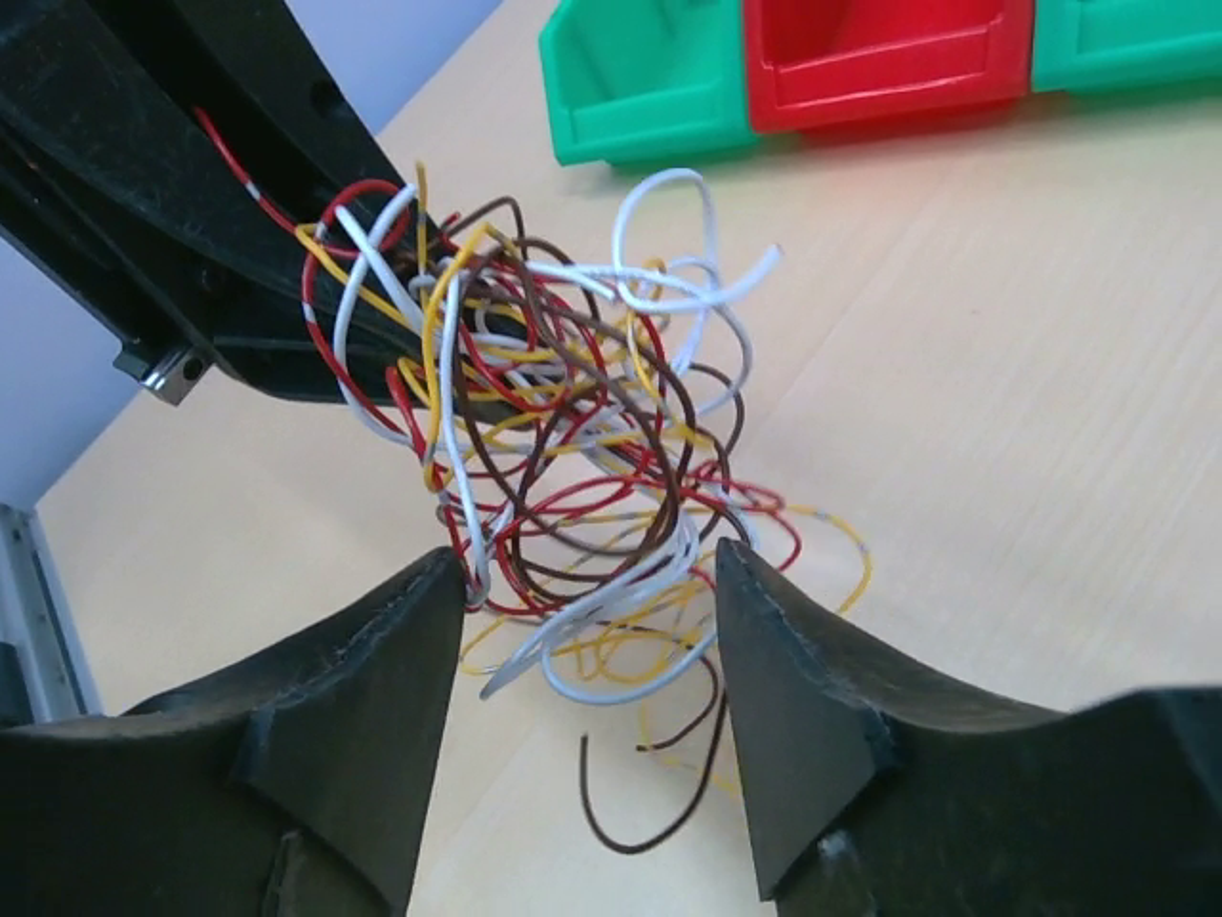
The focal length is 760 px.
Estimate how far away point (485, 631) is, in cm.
31.3
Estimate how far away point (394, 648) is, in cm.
10.3
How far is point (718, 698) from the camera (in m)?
0.253
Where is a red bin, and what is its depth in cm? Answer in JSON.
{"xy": [829, 62], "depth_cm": 33.6}
